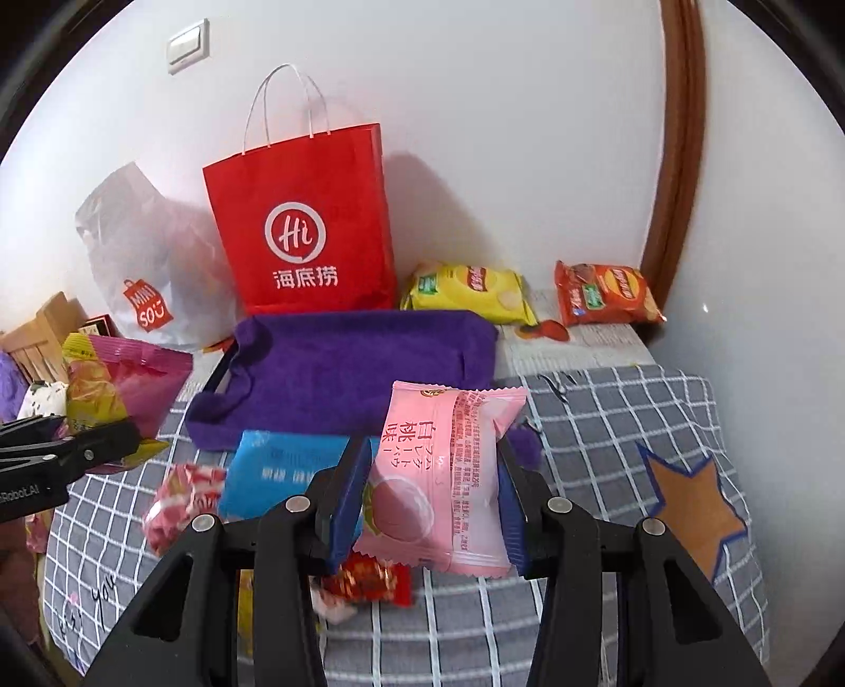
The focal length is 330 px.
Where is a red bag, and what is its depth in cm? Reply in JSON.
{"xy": [300, 208], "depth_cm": 33.4}
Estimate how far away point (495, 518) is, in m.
0.091
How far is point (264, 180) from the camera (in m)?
0.304
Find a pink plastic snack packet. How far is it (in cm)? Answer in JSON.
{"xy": [432, 485], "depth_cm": 9.8}
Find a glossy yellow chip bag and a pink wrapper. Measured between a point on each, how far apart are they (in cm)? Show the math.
Glossy yellow chip bag: pixel (494, 294), depth ~ 45.0 cm
Pink wrapper: pixel (191, 490), depth ~ 21.2 cm
Gap in the image plane ~ 36.5 cm
Depth gap = 45.0 - 21.2 = 23.8 cm
Straight-line distance = sqrt(gap in the image plane**2 + depth gap**2) = sqrt(36.5**2 + 23.8**2) = 43.6 cm
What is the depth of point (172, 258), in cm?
32.9
